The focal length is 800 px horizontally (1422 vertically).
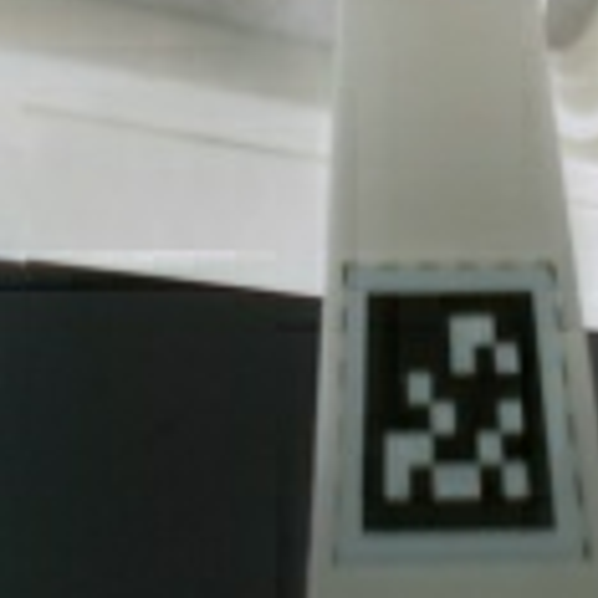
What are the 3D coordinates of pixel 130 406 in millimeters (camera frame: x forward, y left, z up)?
(240, 48, -17)

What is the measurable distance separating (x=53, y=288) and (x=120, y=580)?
59mm

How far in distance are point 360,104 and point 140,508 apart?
163 millimetres

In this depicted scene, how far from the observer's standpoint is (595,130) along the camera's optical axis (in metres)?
0.193

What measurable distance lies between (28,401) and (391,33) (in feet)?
0.521

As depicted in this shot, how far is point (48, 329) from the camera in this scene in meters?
0.232

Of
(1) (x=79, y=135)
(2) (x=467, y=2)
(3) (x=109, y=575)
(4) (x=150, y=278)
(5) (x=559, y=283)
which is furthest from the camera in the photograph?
(3) (x=109, y=575)

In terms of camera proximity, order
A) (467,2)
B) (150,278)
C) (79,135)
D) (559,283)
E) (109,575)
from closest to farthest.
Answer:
(559,283) < (467,2) < (79,135) < (150,278) < (109,575)

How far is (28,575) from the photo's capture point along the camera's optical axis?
254 mm

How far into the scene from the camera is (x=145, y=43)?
0.197 m

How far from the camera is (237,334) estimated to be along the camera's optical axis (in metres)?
0.236

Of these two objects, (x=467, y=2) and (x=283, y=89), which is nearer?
(x=467, y=2)

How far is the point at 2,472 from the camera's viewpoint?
24.4 cm

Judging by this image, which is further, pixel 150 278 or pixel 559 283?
pixel 150 278

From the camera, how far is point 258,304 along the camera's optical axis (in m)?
0.233

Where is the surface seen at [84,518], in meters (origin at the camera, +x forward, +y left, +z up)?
(0.250, 0.063, -0.037)

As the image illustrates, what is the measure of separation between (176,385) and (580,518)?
0.173 meters

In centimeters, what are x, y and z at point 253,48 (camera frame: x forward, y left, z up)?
(20.5, 1.1, 3.5)

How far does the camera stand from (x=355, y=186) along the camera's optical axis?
3.89 inches

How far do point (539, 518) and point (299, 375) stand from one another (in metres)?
0.164

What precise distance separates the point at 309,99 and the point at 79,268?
0.073 m

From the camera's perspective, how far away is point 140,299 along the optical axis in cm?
23.1

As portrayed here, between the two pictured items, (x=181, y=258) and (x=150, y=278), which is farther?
(x=150, y=278)
